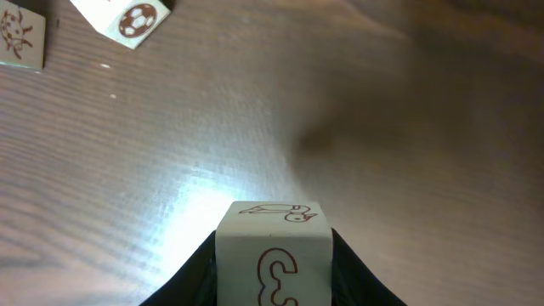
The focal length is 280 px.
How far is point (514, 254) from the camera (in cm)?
14.6
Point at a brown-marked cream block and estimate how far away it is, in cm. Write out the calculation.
Position in the image: (273, 234)
Opposite edges: (216, 253), (331, 253)
Size in the image = 331 - 216 = 115 px
Real size ≈ 3.0 cm
Depth = focal length × real size / size in the image = 280 × 3.0 / 115 = 7.3 cm
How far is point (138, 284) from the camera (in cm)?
17.0
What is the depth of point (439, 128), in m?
0.14
